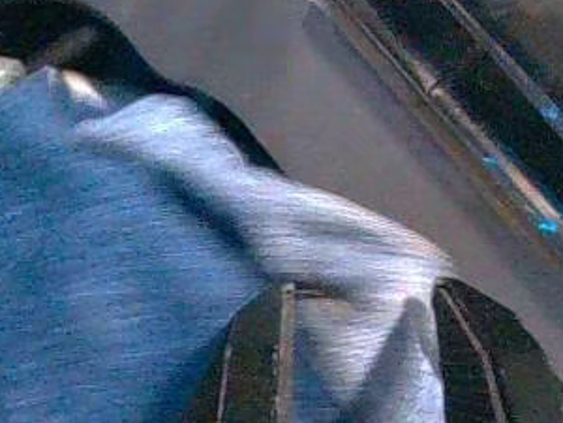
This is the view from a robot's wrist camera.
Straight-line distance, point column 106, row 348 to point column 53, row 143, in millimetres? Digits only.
44
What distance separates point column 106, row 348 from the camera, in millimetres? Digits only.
112
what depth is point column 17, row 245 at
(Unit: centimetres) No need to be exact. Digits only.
13
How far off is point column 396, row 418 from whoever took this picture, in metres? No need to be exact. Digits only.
0.11
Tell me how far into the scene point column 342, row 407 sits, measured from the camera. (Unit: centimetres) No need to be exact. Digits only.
11
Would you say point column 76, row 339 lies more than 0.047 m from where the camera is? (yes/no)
yes
